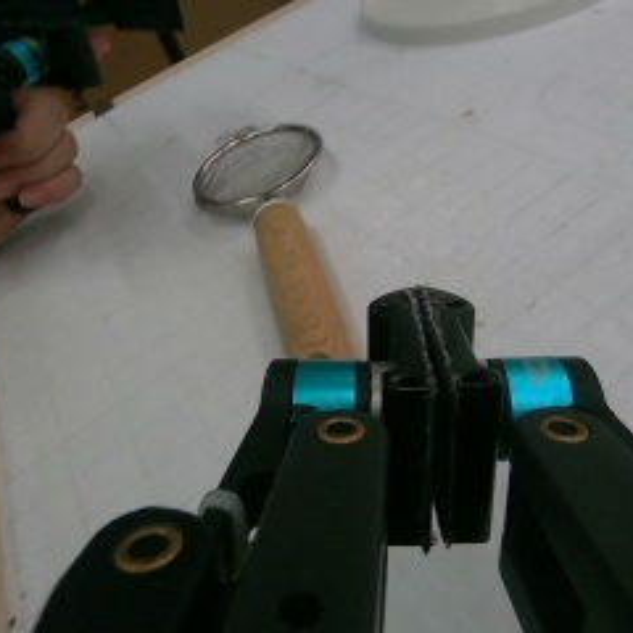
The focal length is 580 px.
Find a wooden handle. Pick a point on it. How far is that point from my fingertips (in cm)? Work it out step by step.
Where the fingertips would meet: pixel (400, 349), depth ≈ 11.2 cm
Wooden handle: pixel (304, 299), depth ≈ 20.1 cm
Ahead = object depth - fingertip depth = 20.1 - 11.2 = 8.9 cm
Right of the fingertips ≈ -2.7 cm
Down from the fingertips ≈ -1.2 cm
Total distance = sqrt(ahead^2 + right^2 + down^2) = sqrt(8.9^2 + (-2.7)^2 + (-1.2)^2) = 9.4 cm
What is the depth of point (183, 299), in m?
0.252
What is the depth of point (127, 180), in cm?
36.3
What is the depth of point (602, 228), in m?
0.202
